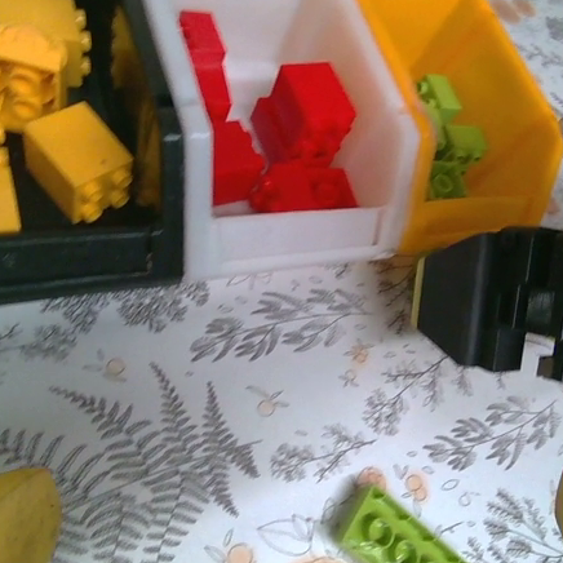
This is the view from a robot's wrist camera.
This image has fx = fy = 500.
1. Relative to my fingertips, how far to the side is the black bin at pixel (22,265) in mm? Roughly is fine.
108 mm to the left
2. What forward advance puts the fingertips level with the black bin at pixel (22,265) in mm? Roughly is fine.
110 mm
